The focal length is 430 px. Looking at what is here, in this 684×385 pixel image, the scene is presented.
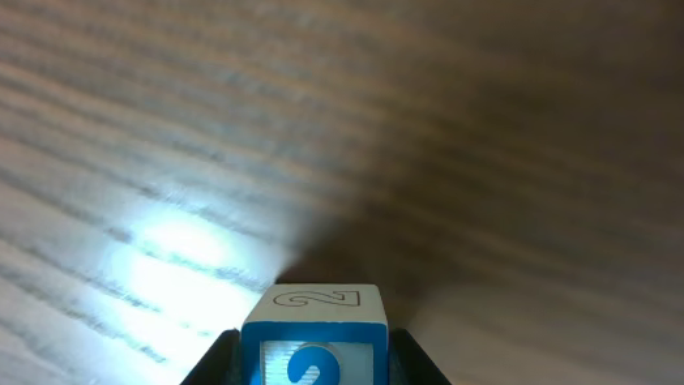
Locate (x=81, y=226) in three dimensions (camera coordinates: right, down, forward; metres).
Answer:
(-0.075, 0.010, 0.116)

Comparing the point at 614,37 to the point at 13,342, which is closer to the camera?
the point at 614,37

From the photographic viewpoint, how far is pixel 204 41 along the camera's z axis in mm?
103

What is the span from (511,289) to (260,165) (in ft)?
0.235

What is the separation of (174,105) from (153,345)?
0.072 meters

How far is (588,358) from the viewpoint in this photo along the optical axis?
11.3cm

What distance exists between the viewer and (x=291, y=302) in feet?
0.319

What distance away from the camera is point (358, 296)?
0.102 m

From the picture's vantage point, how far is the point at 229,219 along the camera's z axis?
0.368 feet

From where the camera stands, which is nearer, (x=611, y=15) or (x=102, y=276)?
(x=611, y=15)

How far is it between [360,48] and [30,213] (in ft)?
0.342

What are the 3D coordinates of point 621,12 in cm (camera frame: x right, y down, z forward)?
(6.0, -3.8, 9.6)

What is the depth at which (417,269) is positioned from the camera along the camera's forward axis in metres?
0.111

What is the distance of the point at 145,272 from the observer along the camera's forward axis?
0.385ft

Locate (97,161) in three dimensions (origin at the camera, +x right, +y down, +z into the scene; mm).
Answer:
(-67, -9, 111)

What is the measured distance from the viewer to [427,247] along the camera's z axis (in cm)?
11.0

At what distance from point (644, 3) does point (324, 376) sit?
10.3 cm

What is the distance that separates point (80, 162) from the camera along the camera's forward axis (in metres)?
0.112

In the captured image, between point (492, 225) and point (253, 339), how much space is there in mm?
64

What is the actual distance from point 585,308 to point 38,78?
0.155 meters
